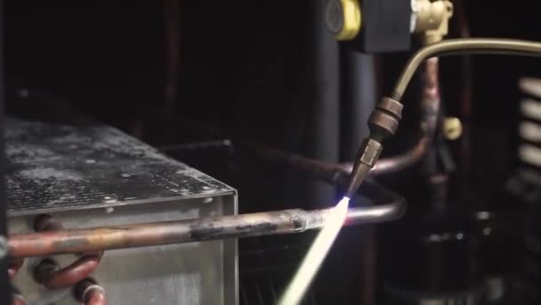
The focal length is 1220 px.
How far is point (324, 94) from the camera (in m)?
0.908
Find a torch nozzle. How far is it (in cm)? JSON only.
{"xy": [363, 164], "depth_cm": 75.7}
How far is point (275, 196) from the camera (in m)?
0.979
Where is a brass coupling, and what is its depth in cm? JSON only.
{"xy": [385, 119], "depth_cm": 75.7}
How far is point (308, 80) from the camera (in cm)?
91.7
